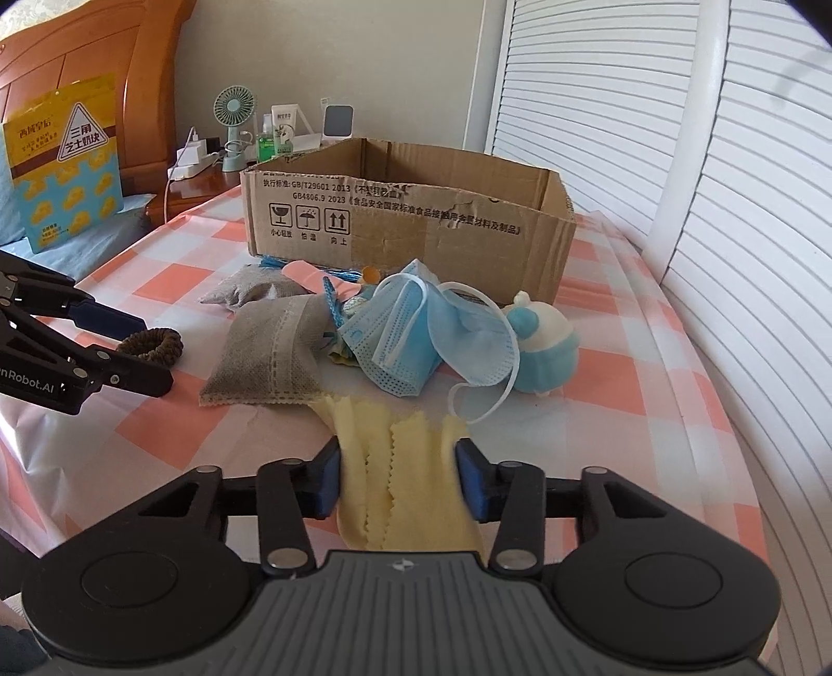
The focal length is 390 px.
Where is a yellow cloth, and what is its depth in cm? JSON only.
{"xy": [400, 501], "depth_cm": 12.0}
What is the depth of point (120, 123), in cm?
61.0
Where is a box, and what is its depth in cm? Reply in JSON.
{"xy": [492, 224], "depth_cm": 23.8}
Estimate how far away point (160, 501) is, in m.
0.069
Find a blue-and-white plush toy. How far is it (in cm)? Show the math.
Pixel: (547, 339)
Opposite edges: (537, 301), (550, 391)
Span in the image = √((550 - 537)² + (391 - 301)²) = 91 px
True span ≈ 4.7 cm
Depth = focal length · true span / span in the image = 390 · 4.7 / 91 = 20.1 cm
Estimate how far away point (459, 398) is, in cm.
20.4
